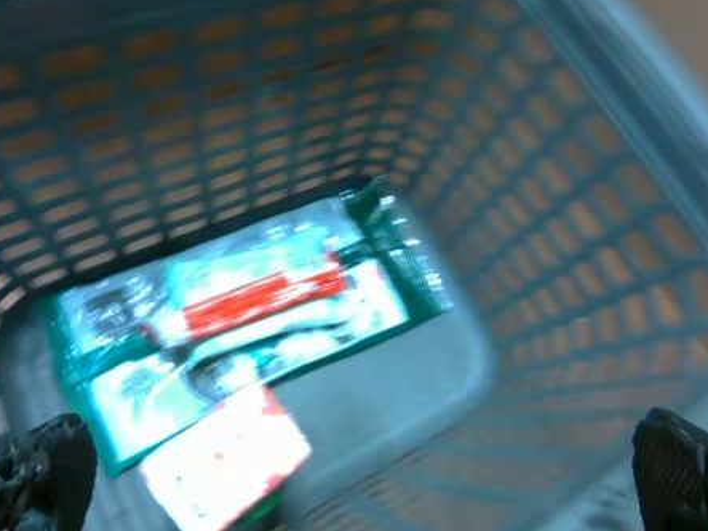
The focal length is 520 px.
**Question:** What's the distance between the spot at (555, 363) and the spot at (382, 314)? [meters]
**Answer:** That's roughly 0.139 m.

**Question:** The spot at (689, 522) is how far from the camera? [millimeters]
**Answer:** Looks like 76 mm.

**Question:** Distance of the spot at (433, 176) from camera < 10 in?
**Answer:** Nope.

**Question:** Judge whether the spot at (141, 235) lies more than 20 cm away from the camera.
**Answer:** Yep.

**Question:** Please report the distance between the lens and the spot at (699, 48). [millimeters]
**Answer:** The spot at (699, 48) sits about 430 mm away.

